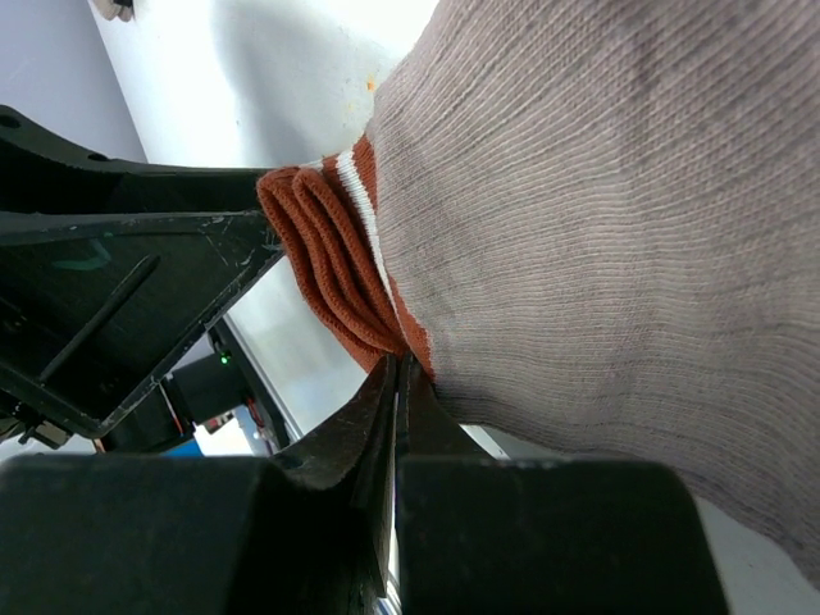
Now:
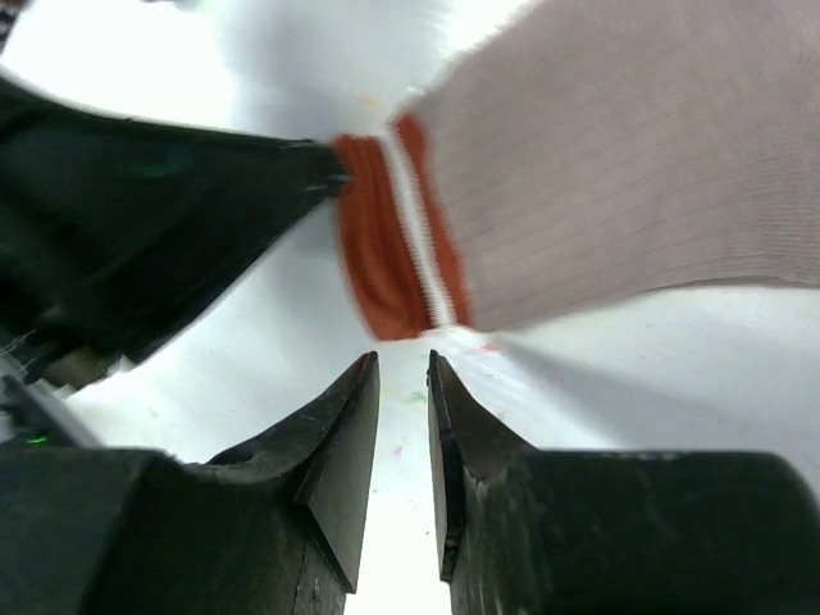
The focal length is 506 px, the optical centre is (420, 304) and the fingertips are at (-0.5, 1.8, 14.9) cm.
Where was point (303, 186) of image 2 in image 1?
[237, 260]
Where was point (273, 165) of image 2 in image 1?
[200, 244]
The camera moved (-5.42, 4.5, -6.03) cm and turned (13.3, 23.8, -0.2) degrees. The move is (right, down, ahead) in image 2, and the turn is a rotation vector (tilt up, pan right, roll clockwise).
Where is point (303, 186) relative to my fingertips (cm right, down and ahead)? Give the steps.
Match in image 1: (237, 260)
Lens distortion: small
With the camera's turn undone = (237, 260) rotated by (-13.3, -23.8, 0.2) degrees = (-67, 383)
Parallax in x = -67 - 303 = -370 px
Pixels from centre = -67 - 420 = -487 px
Depth = (focal length · move right - pixels from centre · move ahead) / parallax = (506 · (-5.42) - (-487) · (-6.03)) / (-370) = (-2742.52 - 2936.61) / (-370) = -5679.13 / (-370) = 15.3 cm
Right of the camera = (x - centre x) · depth / focal length = (303 - 420) · 15.3 / 506 = -3.5 cm
Down from the camera = (y - centre y) · depth / focal length = (186 - 304) · 15.3 / 506 = -3.6 cm
From the fingertips = (right, down, depth) - fingertips = (-3.5, -3.6, 15.3) - (-0.5, 1.8, 14.9) = (-3.0, -5.4, 0.4) cm
Would closing now pinch that exact spot? no
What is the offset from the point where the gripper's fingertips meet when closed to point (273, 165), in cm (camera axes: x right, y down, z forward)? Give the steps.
Match in image 1: (200, 244)
Lens distortion: small
With the camera's turn undone = (200, 244) rotated by (-13.3, -23.8, 0.2) degrees = (-128, 362)
Parallax in x = -128 - 273 = -401 px
Pixels from centre = -128 - 420 = -548 px
Depth = (focal length · move right - pixels from centre · move ahead) / parallax = (506 · (-5.42) - (-548) · (-6.03)) / (-401) = (-2742.52 - 3304.44) / (-401) = -6046.96 / (-401) = 15.1 cm
Right of the camera = (x - centre x) · depth / focal length = (273 - 420) · 15.1 / 506 = -4.4 cm
Down from the camera = (y - centre y) · depth / focal length = (165 - 304) · 15.1 / 506 = -4.1 cm
From the fingertips = (right, down, depth) - fingertips = (-4.4, -4.1, 15.1) - (-0.5, 1.8, 14.9) = (-3.9, -5.9, 0.2) cm
Would closing now pinch that exact spot? no
